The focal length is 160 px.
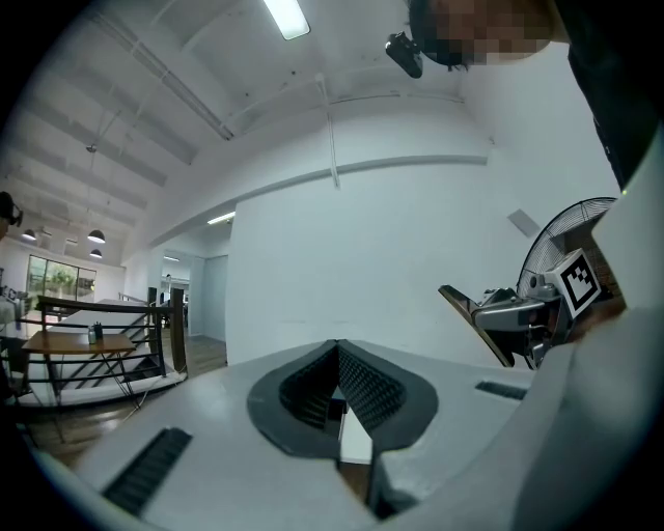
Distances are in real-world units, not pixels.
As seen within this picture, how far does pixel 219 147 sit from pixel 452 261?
315.4cm

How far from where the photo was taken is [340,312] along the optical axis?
3.057ft

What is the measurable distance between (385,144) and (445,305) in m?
1.212

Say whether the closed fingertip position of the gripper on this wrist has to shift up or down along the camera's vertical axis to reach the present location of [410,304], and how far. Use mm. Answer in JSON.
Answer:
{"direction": "down", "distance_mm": 177}

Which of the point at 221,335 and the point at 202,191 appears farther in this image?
the point at 221,335

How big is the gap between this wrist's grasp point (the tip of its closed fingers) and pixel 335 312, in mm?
865

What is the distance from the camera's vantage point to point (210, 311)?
397.8 centimetres

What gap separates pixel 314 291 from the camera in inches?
39.37

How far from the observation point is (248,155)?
1.441 metres

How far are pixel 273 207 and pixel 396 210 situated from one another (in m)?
0.967

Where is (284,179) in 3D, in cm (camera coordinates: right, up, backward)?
(-40.4, 70.6, -117.5)

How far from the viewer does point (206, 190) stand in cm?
155.6

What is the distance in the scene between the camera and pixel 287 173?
46.64 inches

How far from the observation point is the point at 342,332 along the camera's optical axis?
0.906m

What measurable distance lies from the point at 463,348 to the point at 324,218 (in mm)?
1230

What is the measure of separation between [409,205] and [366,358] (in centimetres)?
107.7

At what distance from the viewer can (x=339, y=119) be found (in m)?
1.183

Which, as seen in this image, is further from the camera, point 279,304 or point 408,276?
point 279,304

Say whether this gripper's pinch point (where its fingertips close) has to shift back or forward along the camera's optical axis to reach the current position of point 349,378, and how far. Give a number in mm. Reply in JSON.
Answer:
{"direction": "back", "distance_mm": 25}

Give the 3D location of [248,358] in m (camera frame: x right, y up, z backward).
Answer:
(-0.669, -0.740, -1.036)

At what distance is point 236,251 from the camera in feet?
4.112

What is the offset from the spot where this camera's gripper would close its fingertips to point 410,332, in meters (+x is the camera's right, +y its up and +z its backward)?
(0.434, -0.337, -0.695)

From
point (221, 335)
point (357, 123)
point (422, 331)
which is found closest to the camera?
point (422, 331)

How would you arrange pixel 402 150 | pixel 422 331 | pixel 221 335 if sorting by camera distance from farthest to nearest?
pixel 221 335, pixel 402 150, pixel 422 331

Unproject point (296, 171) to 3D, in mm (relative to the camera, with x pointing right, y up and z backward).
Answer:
(-308, 772, -1164)

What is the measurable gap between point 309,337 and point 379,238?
2.554 feet

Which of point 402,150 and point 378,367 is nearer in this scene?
point 378,367
